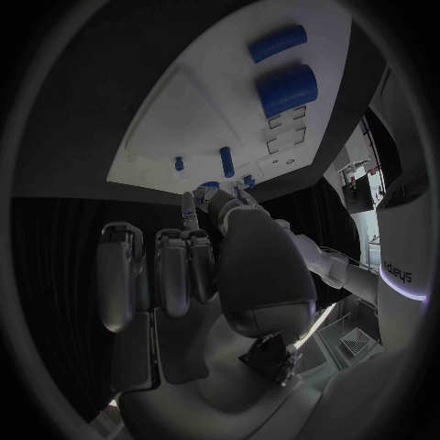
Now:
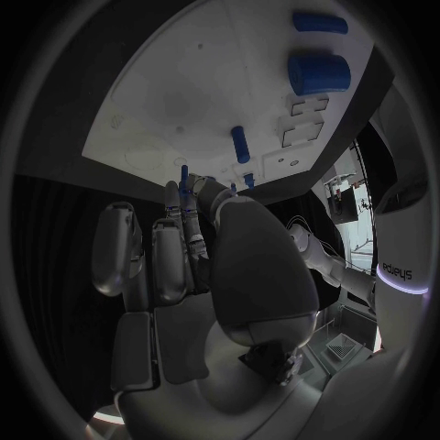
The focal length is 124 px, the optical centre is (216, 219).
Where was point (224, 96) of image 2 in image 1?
[206, 131]
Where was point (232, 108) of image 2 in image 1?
[215, 137]
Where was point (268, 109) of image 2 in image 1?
[249, 127]
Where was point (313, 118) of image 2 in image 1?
[294, 126]
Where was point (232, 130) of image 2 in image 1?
[220, 150]
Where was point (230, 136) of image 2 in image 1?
[219, 154]
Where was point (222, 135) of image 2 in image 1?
[213, 154]
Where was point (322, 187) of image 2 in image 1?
[336, 175]
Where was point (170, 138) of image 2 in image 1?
[174, 164]
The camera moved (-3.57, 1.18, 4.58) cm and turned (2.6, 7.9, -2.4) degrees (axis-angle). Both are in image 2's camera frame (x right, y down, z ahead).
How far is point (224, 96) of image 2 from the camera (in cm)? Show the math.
In image 1: (206, 131)
Lens distortion: too large to triangulate
Estimated depth ≈ 9.8 cm
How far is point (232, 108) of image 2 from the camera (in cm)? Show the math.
In image 1: (215, 137)
Lens distortion: too large to triangulate
Estimated depth ≈ 11.2 cm
